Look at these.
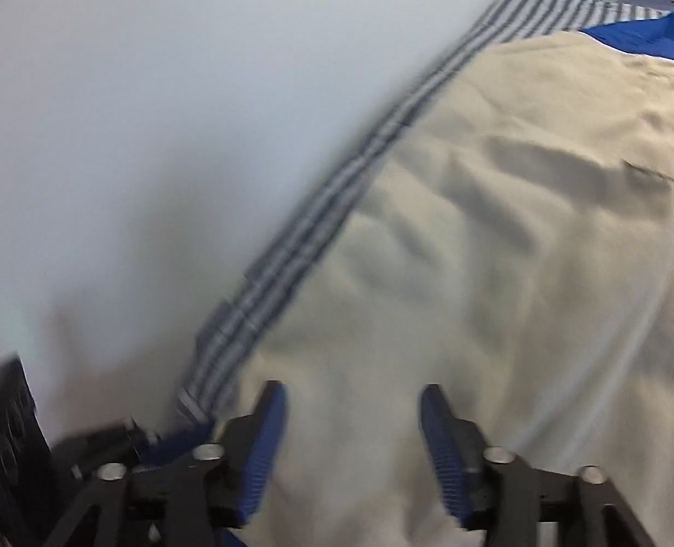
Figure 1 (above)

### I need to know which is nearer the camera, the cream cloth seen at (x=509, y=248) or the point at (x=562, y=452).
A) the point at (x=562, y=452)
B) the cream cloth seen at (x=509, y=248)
A

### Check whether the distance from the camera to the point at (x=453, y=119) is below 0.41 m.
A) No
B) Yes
B

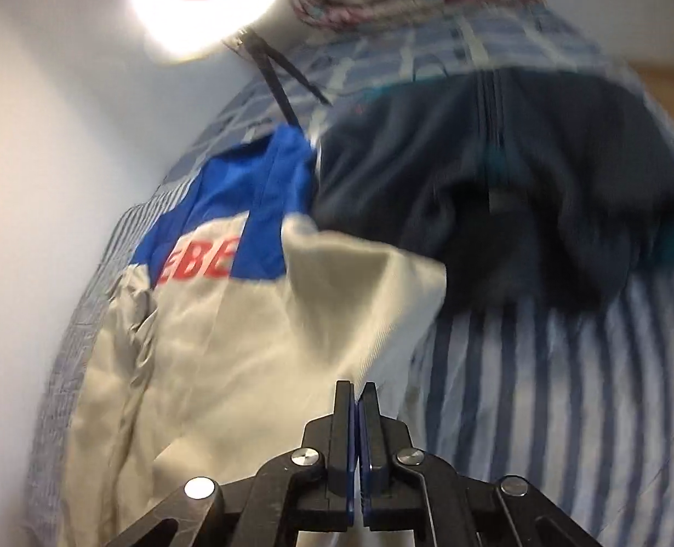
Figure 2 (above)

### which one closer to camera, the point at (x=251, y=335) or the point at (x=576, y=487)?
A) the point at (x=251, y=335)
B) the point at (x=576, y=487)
B

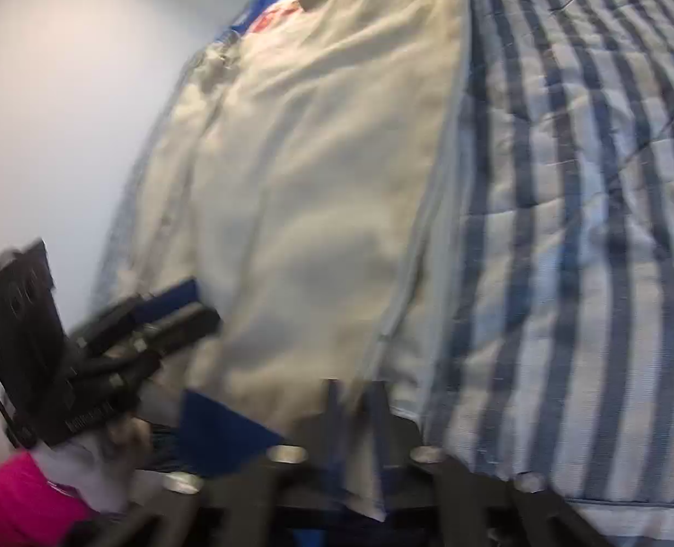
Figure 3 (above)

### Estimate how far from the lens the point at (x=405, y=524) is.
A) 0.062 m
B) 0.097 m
A

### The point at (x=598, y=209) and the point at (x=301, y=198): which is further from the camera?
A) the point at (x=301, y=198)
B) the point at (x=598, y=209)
A

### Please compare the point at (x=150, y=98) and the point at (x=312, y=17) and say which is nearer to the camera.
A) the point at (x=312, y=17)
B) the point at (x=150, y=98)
A

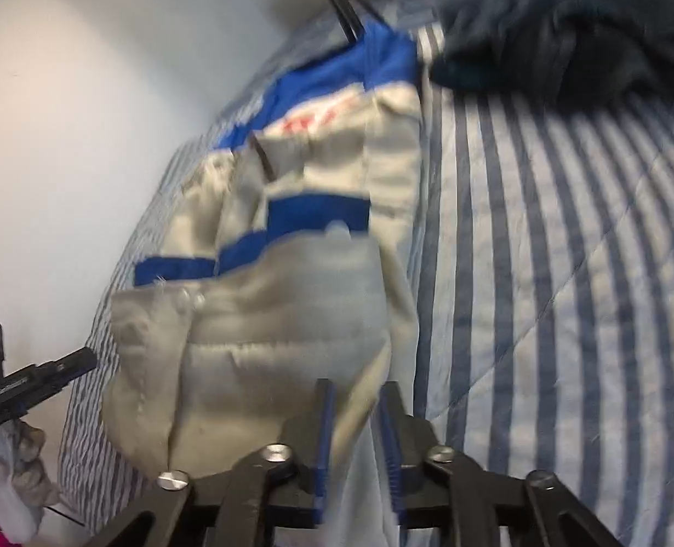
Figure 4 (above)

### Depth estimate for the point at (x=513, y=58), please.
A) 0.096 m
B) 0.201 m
B

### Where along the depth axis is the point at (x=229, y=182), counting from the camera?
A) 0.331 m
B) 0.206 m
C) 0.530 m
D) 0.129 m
A

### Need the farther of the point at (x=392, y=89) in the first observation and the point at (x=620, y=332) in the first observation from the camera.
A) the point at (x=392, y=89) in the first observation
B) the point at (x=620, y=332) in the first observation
A

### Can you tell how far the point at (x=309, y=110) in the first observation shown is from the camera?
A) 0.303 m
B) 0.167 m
A

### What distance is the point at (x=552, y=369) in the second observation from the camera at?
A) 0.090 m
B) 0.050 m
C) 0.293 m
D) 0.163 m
D

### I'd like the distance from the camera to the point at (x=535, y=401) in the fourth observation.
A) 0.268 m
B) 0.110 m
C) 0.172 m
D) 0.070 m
B

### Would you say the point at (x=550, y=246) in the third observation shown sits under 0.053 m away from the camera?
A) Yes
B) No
B

